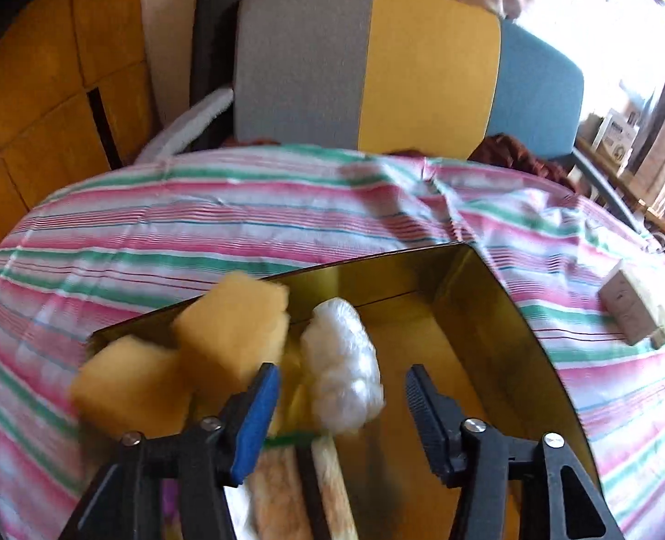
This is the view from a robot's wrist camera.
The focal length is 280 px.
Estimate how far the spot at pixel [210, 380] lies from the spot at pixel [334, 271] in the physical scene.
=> 9.3 centimeters.
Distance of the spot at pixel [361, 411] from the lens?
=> 13.7 centimeters.
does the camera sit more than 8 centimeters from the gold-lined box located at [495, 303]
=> Yes.
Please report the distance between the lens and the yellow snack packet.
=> Can't see any yellow snack packet.
